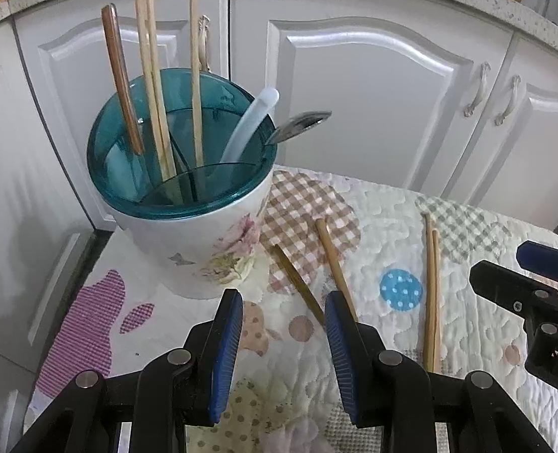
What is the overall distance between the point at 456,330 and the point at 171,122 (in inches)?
11.59

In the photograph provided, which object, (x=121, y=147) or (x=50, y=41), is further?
(x=50, y=41)

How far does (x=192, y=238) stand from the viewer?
167 mm

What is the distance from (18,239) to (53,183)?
171 millimetres

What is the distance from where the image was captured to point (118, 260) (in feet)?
0.85

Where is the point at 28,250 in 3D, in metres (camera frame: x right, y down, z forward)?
(-0.576, 0.055, 0.543)

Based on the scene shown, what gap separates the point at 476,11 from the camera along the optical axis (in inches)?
11.99

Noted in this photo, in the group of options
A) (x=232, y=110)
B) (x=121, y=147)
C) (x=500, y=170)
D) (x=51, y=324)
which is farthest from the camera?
(x=51, y=324)

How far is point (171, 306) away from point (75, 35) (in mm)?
507

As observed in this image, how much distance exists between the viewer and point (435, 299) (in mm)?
246

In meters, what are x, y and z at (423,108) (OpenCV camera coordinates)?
(0.243, -0.199, 0.458)

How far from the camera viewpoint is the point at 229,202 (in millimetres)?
158

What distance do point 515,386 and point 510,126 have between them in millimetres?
473

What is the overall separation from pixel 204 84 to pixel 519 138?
58.6 cm

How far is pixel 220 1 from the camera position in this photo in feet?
1.16

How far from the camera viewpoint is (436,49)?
374mm

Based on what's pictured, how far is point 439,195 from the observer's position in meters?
0.60

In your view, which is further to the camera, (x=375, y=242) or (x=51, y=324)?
(x=51, y=324)

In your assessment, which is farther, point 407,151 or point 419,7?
point 407,151

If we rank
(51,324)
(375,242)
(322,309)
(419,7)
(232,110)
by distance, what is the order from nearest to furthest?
(232,110)
(322,309)
(375,242)
(419,7)
(51,324)

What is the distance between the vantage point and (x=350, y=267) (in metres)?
0.27

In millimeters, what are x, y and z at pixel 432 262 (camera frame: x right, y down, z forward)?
(146, 34, 270)

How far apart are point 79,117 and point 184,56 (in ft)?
0.94
